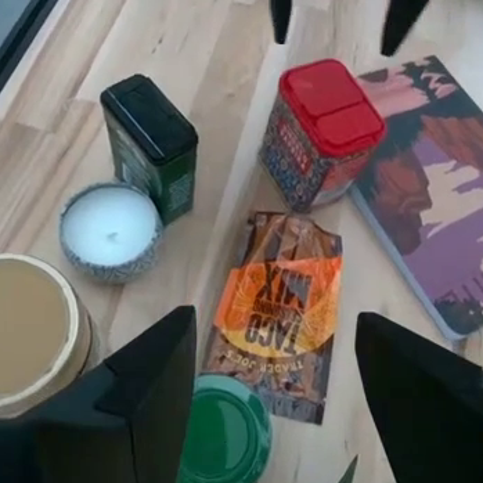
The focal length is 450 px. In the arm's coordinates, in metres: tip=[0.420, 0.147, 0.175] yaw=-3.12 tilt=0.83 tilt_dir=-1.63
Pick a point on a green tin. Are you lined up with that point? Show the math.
Green tin: pixel (154, 139)
Where the gripper would land if lowered straight down: (226, 416)
Error right in the picture ~ -0.048 m
Error up in the picture ~ 0.129 m
Picture right, in the arm's axes = (cos(yaw), sin(yaw)) = (cos(-3.12), sin(-3.12)) = (-1.000, -0.022)
Picture up, in the arm's axes = (-sin(yaw), cos(yaw)) = (0.022, -1.000)
Move = error right * picture right + error up * picture up = -0.048 * (-1.000, -0.022) + 0.129 * (0.022, -1.000) = (0.051, -0.128) m
Target = tip + move = (0.420, 0.147) + (0.051, -0.128) = (0.471, 0.019) m
Distance to move = sqrt(0.051**2 + (-0.128)**2) = 0.138 m
Lined up (within 0.02 m)? 0.138 >= 0.02, so no
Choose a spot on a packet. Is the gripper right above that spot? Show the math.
Packet: pixel (270, 343)
Where the gripper would land if lowered straight down: (226, 416)
Error right in the picture ~ 0.026 m
Error up in the picture ~ 0.043 m
Picture right, in the arm's axes = (cos(yaw), sin(yaw)) = (cos(-3.12), sin(-3.12)) = (-1.000, -0.022)
Picture up, in the arm's axes = (-sin(yaw), cos(yaw)) = (0.022, -1.000)
Move = error right * picture right + error up * picture up = 0.026 * (-1.000, -0.022) + 0.043 * (0.022, -1.000) = (-0.025, -0.044) m
Target = tip + move = (0.420, 0.147) + (-0.025, -0.044) = (0.395, 0.103) m
Distance to move = sqrt((-0.025)**2 + (-0.044)**2) = 0.051 m
Lined up (within 0.02 m)? 0.051 >= 0.02, so no
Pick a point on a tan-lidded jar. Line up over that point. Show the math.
Tan-lidded jar: pixel (3, 330)
Where the gripper would land if lowered straight down: (226, 416)
Error right in the picture ~ -0.093 m
Error up in the picture ~ 0.015 m
Picture right, in the arm's axes = (cos(yaw), sin(yaw)) = (cos(-3.12), sin(-3.12)) = (-1.000, -0.022)
Picture up, in the arm's axes = (-sin(yaw), cos(yaw)) = (0.022, -1.000)
Move = error right * picture right + error up * picture up = -0.093 * (-1.000, -0.022) + 0.015 * (0.022, -1.000) = (0.093, -0.013) m
Target = tip + move = (0.420, 0.147) + (0.093, -0.013) = (0.513, 0.134) m
Distance to move = sqrt(0.093**2 + (-0.013)**2) = 0.094 m
Already lined up (within 0.02 m)? 0.094 >= 0.02, so no
